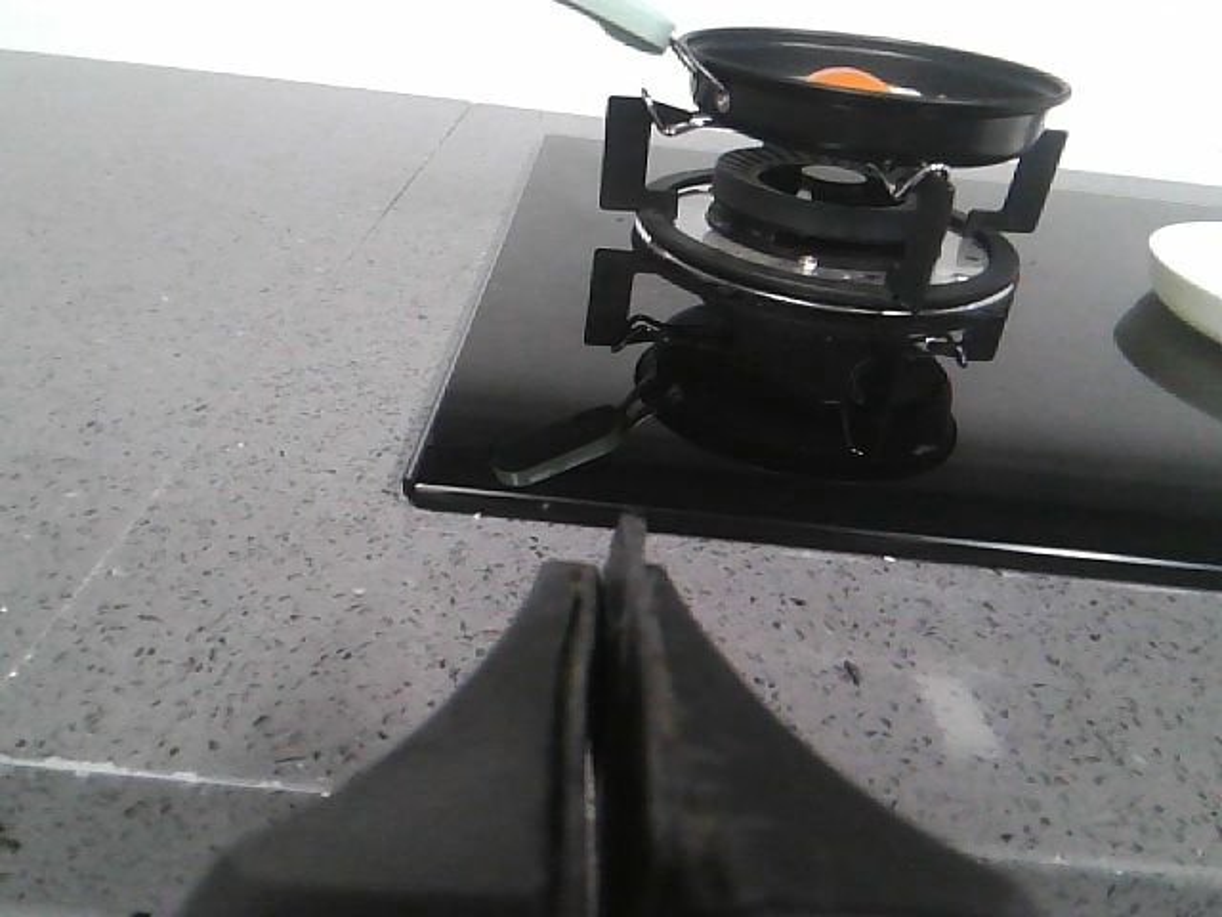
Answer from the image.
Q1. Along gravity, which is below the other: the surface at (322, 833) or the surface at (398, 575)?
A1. It's the surface at (398, 575).

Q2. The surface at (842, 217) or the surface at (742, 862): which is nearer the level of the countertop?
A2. It's the surface at (842, 217).

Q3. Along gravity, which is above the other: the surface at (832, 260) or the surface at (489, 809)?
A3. It's the surface at (489, 809).

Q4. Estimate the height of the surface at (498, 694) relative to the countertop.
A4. It's 8.2 cm up.

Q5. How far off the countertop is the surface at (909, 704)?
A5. Its height is 0.0 cm.

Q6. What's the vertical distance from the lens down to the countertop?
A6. It's 14.2 cm up.

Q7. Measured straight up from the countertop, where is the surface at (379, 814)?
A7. It's 9.2 cm up.

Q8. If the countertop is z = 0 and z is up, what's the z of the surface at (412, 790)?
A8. Its height is 9.0 cm.

